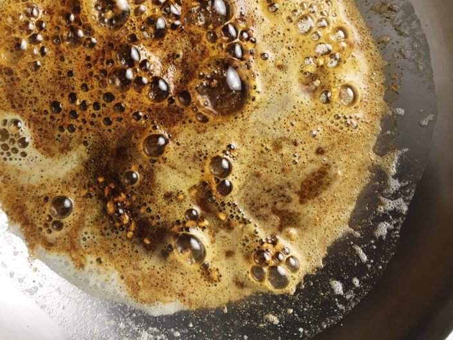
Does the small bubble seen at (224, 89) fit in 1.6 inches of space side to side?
yes

